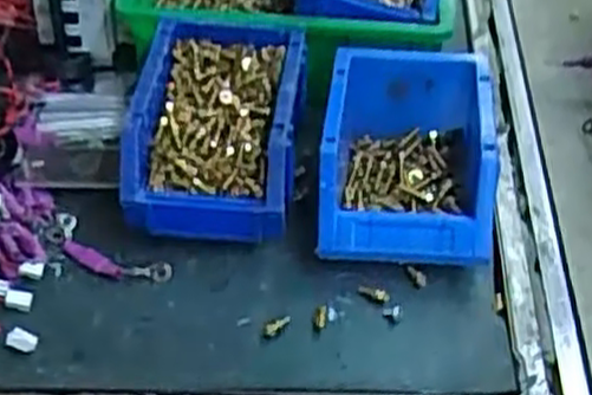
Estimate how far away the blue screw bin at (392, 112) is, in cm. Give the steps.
Endpoints: (407, 50), (407, 263)
Physical span ≈ 14.6 cm
Apparent span = 263 − 50 = 213 px
Focal length ≈ 890 px
Depth = focal length × physical span / apparent span = 890 × 14.6 / 213 = 61.0 cm
